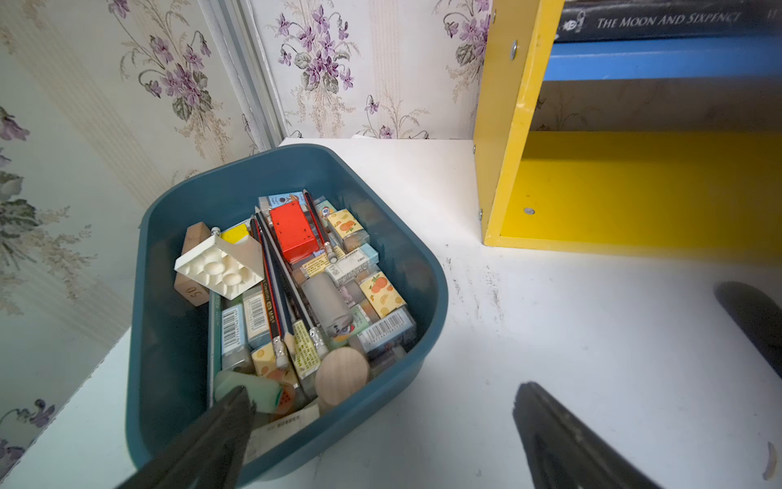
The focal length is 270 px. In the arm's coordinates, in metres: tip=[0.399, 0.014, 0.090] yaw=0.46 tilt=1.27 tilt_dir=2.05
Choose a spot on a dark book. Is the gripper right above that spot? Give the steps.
Dark book: pixel (593, 19)
Spot straight below the gripper: (395, 453)
Gap right in the picture ≈ 0.122 m
Gap up in the picture ≈ 0.158 m
Picture right, in the arm's axes = (cos(yaw), sin(yaw)) = (cos(0.46), sin(0.46)) = (0.896, 0.444)
Picture up, in the arm's axes = (-sin(yaw), cos(yaw)) = (-0.444, 0.896)
Move = gap right × picture right + gap up × picture up = 0.122 × (0.896, 0.444) + 0.158 × (-0.444, 0.896) = (0.039, 0.196) m
Target = tip + move = (0.399, 0.014) + (0.039, 0.196) = (0.438, 0.210) m
Distance to move = √(0.039² + 0.196²) = 0.200 m
Lined up (within 0.02 m)? 0.200 ≥ 0.02, so no
